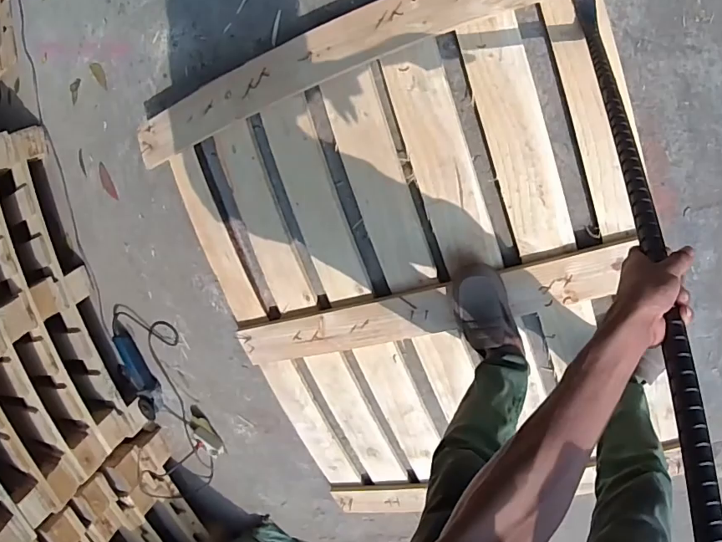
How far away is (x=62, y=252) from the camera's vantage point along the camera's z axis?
4.927 ft

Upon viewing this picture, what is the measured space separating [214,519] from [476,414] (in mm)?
1441

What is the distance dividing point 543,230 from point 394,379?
50.3 centimetres

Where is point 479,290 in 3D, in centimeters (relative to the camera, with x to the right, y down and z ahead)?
(21.3, 3.5, 91.3)

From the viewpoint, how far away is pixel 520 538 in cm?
35.1

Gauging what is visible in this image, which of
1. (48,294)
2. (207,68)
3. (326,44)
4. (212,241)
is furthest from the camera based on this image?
(48,294)

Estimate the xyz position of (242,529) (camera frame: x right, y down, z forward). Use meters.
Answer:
(-0.513, 0.956, 1.745)

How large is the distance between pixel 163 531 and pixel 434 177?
5.547ft

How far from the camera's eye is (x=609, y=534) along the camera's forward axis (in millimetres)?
520

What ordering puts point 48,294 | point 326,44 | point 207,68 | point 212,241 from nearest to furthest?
point 326,44, point 207,68, point 212,241, point 48,294

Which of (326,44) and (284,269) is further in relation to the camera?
(284,269)

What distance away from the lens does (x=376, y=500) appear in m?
1.404

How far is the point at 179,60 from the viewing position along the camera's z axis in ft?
3.645

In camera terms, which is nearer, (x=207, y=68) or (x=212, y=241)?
(x=207, y=68)

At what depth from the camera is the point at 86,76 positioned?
1.274 meters

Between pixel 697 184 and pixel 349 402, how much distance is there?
94.2 cm

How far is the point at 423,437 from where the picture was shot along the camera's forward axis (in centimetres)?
123.0

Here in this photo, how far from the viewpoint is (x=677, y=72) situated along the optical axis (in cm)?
71.2

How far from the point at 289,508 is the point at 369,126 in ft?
4.362

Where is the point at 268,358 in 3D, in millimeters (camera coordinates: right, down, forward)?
(-245, 222, 1301)

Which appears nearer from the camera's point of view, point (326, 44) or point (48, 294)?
point (326, 44)

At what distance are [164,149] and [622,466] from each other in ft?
3.510

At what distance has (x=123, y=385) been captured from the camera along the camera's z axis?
1.652 meters
